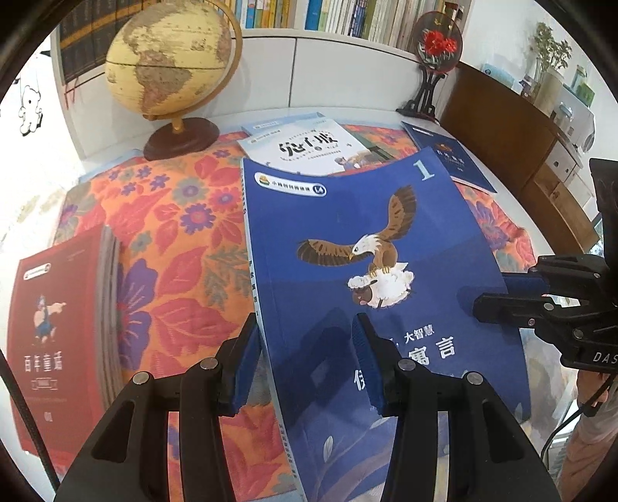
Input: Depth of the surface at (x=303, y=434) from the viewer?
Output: approximately 9.6 cm
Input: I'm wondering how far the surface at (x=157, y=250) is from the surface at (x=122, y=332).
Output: approximately 8.9 cm
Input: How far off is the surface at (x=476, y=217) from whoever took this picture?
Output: approximately 30.1 cm
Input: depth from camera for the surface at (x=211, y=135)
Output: approximately 33.4 cm
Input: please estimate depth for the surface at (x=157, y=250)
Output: approximately 20.3 cm
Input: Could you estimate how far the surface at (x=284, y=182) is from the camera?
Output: approximately 16.1 cm
